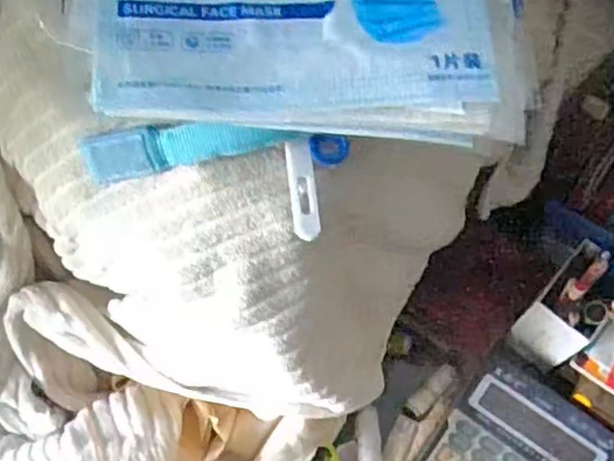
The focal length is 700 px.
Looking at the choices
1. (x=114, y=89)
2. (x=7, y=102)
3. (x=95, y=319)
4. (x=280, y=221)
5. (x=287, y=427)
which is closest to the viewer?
(x=114, y=89)

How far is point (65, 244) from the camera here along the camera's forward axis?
16.24 inches

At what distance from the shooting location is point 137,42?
0.296m

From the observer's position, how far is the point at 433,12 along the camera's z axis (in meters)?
0.308

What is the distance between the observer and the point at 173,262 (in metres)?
0.364

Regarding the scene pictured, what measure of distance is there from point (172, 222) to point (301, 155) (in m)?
0.074

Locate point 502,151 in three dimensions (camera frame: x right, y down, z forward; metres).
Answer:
(0.152, -0.062, 0.542)

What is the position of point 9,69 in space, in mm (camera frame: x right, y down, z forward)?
(-161, -87, 388)

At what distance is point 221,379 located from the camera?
17.43 inches

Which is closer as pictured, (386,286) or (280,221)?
(280,221)

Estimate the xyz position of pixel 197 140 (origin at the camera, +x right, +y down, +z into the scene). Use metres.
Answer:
(-0.052, -0.043, 0.339)

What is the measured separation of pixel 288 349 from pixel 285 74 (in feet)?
0.502

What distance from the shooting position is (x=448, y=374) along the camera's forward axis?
2.059ft

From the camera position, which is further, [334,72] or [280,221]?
[280,221]

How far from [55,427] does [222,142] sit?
0.324 m

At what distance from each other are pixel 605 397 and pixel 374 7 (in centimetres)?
44.0

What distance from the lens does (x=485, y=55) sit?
300 mm

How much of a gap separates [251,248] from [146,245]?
0.059 metres

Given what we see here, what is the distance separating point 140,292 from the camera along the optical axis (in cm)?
45.3

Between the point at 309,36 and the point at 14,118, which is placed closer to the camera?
the point at 309,36

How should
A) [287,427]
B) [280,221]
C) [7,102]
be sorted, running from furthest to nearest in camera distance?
[287,427], [7,102], [280,221]

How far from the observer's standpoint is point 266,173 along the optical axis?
1.139 feet

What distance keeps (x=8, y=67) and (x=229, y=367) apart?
0.216 metres
